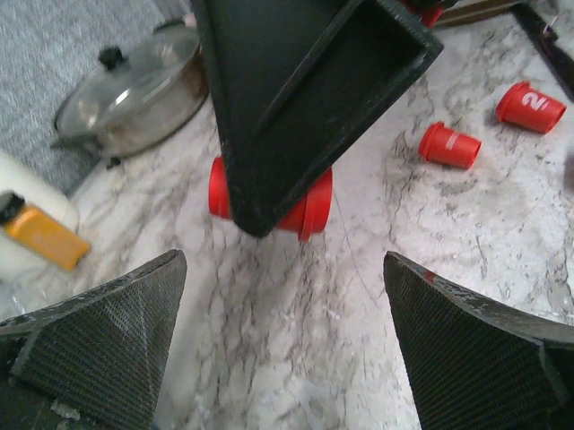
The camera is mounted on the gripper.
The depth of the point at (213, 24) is 9.2 cm.
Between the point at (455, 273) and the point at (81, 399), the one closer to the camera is the point at (81, 399).
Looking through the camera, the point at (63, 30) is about 59.0 cm away.
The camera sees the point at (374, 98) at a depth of 8.4 cm.
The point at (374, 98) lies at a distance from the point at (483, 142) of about 27.7 cm.
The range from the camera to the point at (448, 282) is 10.3 cm.
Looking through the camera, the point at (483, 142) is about 31.1 cm away.
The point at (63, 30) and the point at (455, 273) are 70.2 cm apart.
